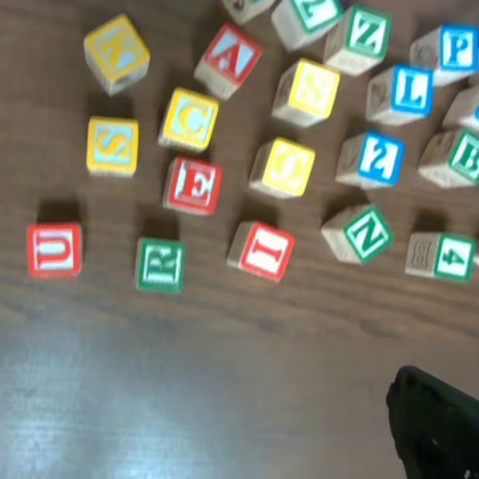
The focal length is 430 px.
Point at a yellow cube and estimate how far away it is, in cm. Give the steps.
Pixel: (112, 132)
Opposite edges: (111, 174), (114, 118)
Span in pixels = √((114 - 111)² + (174 - 118)²) = 56 px
True span ≈ 3.4 cm
Depth = focal length · true span / span in pixels = 430 · 3.4 / 56 = 26.1 cm
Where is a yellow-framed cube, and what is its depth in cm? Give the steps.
Pixel: (284, 165)
Opposite edges: (255, 159), (308, 177)
Span in pixels = √((308 - 255)² + (177 - 159)²) = 56 px
True span ≈ 3.7 cm
Depth = focal length · true span / span in pixels = 430 · 3.7 / 56 = 28.4 cm
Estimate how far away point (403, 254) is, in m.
0.326
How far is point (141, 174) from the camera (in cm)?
29.3
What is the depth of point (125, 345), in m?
0.296
